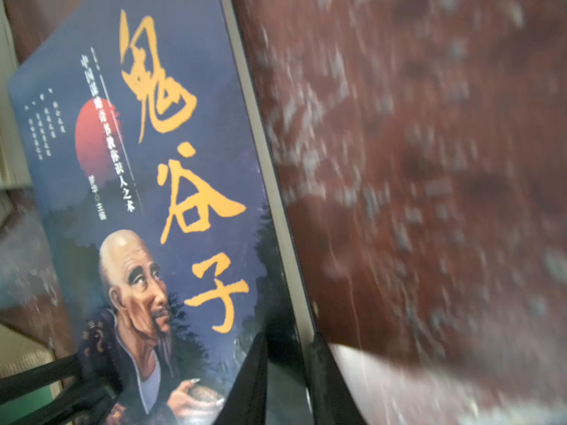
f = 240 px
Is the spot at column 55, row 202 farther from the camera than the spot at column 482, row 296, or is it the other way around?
spot at column 55, row 202

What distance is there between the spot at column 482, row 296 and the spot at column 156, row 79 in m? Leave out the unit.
0.138

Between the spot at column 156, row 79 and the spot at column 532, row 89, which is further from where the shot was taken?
spot at column 156, row 79

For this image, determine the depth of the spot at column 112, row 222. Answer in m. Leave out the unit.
0.121

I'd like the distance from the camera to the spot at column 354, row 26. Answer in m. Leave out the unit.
0.074

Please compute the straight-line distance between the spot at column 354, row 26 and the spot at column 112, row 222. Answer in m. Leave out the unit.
0.132

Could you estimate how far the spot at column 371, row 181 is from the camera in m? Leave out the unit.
0.081

